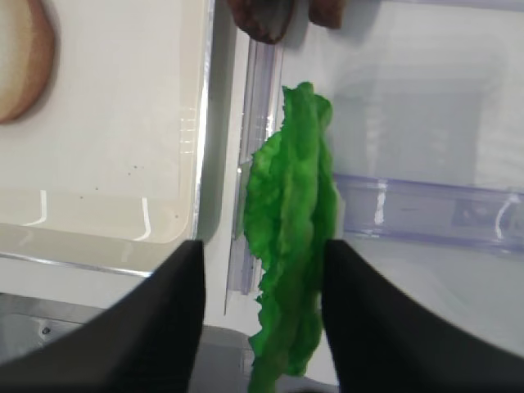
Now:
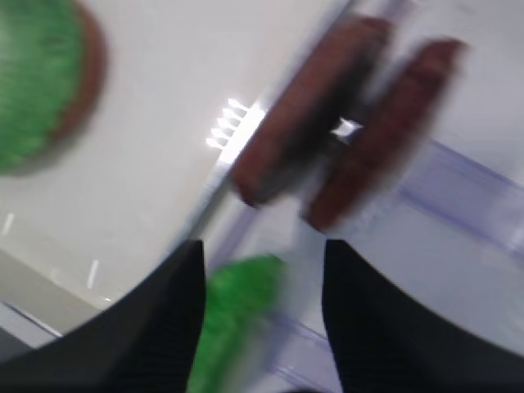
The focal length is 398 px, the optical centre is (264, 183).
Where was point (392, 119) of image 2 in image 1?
out of view
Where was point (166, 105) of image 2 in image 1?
[133, 12]
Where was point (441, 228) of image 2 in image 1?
[450, 12]
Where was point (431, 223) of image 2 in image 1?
[439, 12]
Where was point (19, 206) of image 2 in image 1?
[36, 178]
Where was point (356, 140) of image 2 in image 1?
out of view
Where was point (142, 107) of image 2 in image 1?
[111, 26]
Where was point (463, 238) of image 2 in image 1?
[475, 13]
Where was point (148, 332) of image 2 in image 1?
on the gripper
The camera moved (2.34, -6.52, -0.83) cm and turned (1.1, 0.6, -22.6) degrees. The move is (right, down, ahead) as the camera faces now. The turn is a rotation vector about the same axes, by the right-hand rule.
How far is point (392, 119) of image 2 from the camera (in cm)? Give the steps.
Same point in image 1: out of view, so can't triangulate
Estimated depth: about 12.2 cm
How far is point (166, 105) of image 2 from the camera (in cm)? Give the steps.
Same point in image 1: (133, 12)
Lens distortion: small
Without the rotation = (133, 12) rotated by (-1.1, -0.6, 22.6) degrees = (204, -17)
Disparity in y = -17 - 105 = -122 px
Pixels from centre = -17 - 183 = -200 px
Depth = (focal length * move down - pixels from centre * move ahead) / disparity = (398 * (-6.52) - (-200) * (-0.83)) / (-122) = (-2594.96 - 166) / (-122) = -2760.96 / (-122) = 22.6 cm
